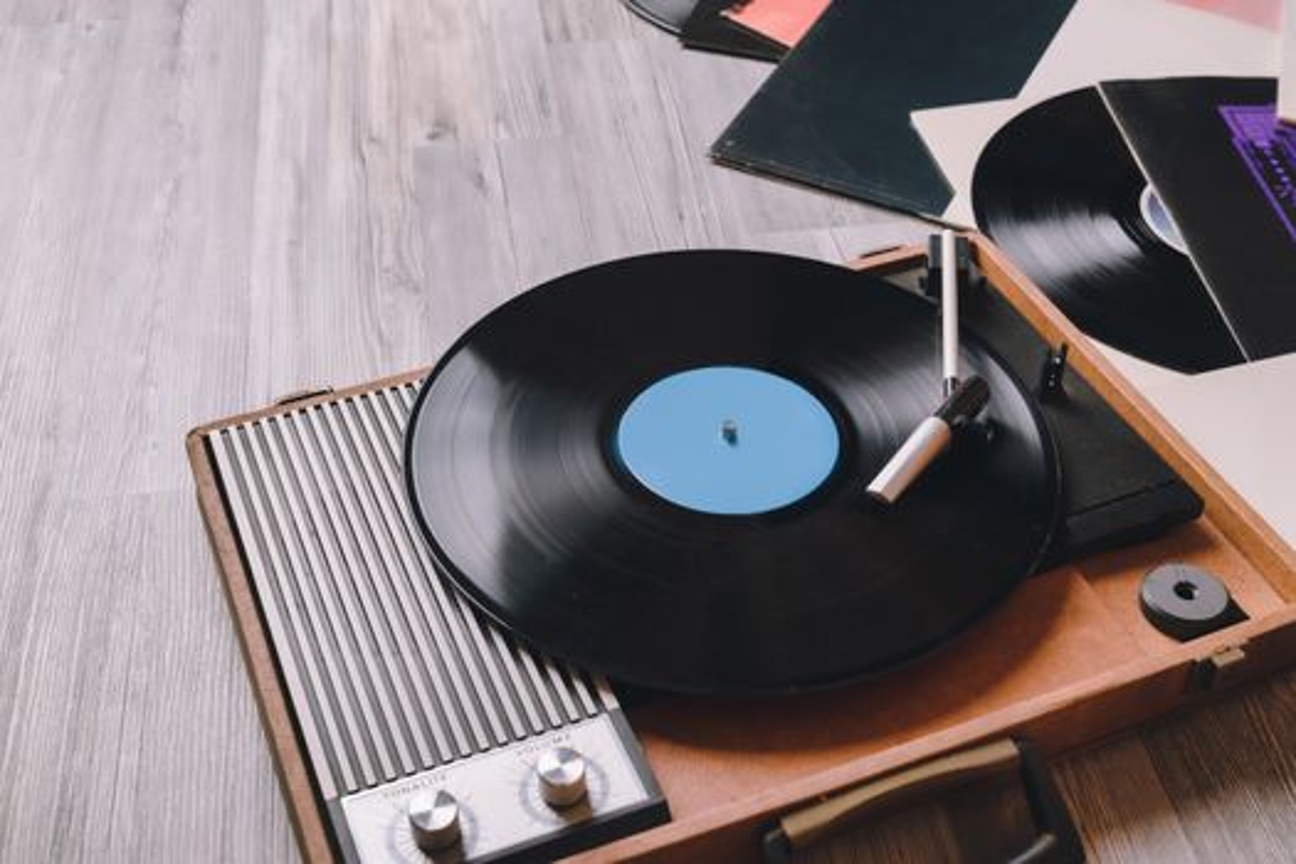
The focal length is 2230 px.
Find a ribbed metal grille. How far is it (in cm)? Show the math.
Pixel: (376, 603)
Endpoints: (262, 420), (470, 751)
Apparent span = √((470 - 262)² + (751 - 420)²) = 391 px
Physical span ≈ 17.5 cm
Depth = focal length × physical span / apparent span = 2230 × 17.5 / 391 = 99.8 cm
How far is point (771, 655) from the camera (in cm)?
95.9
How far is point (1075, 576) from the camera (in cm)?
103.6
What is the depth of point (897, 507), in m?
1.014
